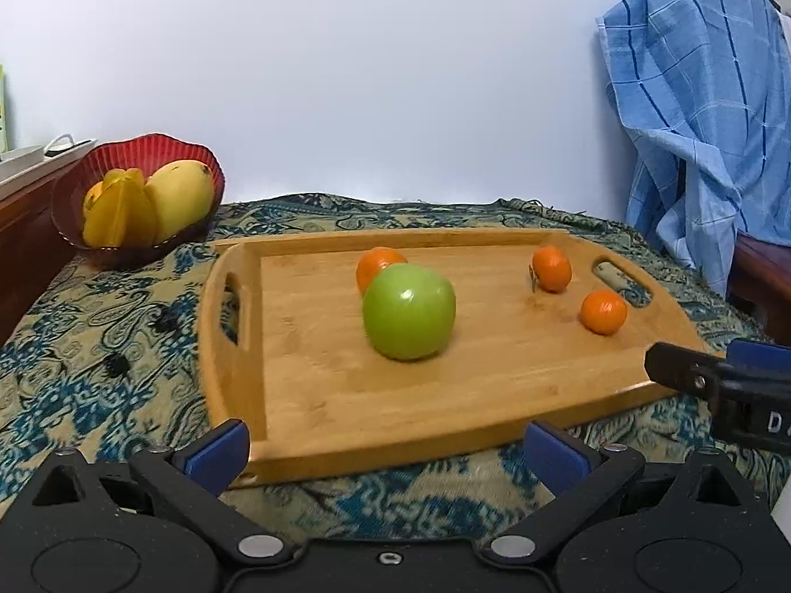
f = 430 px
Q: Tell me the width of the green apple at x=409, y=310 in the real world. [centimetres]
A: Probably around 5.8 cm.
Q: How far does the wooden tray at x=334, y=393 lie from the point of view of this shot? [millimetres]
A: I'd say 247 mm.
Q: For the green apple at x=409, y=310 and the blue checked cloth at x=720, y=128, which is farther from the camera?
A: The blue checked cloth sits farther back.
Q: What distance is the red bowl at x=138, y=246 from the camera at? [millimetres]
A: 401 mm from the camera.
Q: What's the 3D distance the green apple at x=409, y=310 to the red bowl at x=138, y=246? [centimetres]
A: roughly 32.4 cm
